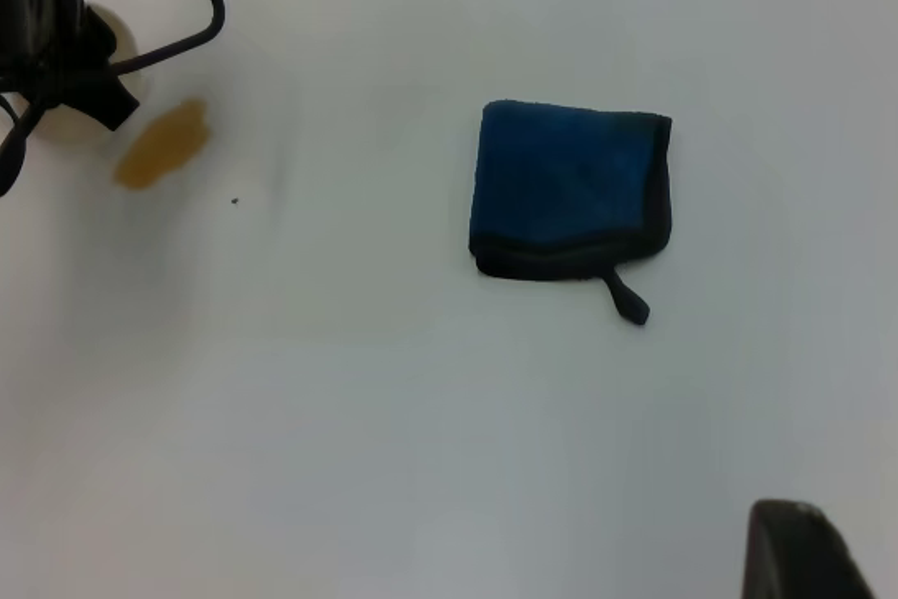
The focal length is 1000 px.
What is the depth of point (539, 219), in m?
0.571
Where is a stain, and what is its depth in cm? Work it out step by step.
Location: (160, 145)
Endpoints: (113, 176), (205, 119)
Apparent size = √((205 − 113)² + (176 − 119)²) = 108 px
Actual size ≈ 6.7 cm
Depth = focal length × actual size / apparent size = 1000 × 6.7 / 108 = 62.0 cm
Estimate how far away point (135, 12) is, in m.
0.692
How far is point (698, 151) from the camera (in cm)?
61.4
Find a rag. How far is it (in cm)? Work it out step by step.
Location: (570, 189)
Endpoints: (473, 201), (671, 221)
Apparent size = √((671 − 473)² + (221 − 201)²) = 199 px
Actual size ≈ 11.5 cm
Depth = focal length × actual size / apparent size = 1000 × 11.5 / 199 = 57.8 cm
